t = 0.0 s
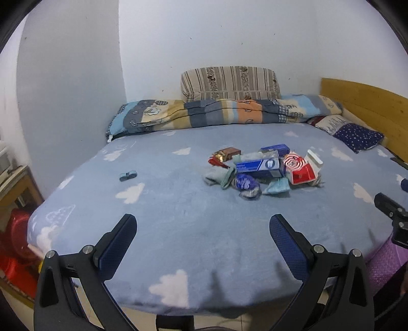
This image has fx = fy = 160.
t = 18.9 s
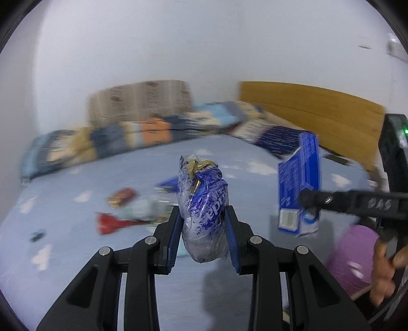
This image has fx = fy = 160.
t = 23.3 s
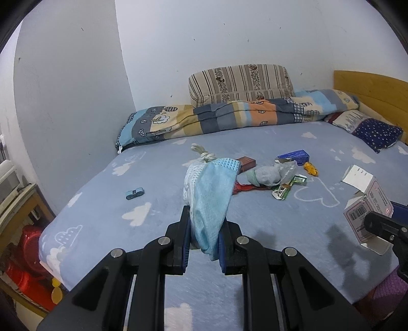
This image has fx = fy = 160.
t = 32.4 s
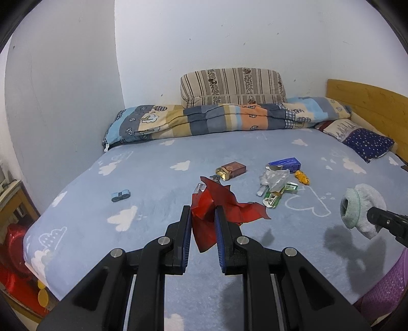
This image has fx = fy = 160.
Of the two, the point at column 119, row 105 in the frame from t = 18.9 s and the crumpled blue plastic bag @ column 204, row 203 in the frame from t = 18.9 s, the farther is the point at column 119, row 105 in the frame from t = 18.9 s.
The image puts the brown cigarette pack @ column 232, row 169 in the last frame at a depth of 19.1 inches.
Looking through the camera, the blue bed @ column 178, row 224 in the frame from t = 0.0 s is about 12.6 inches away.
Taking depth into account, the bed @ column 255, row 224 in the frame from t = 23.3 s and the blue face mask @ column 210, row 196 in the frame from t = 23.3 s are 9.6 inches apart.
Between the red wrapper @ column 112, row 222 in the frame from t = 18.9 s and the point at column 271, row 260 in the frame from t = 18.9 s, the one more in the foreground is the point at column 271, row 260 in the frame from t = 18.9 s.
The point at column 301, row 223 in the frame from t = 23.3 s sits 10.6 inches from the camera.
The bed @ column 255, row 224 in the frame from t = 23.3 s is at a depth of 11.9 inches.
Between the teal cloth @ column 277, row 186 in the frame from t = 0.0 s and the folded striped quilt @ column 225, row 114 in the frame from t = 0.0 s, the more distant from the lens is the folded striped quilt.
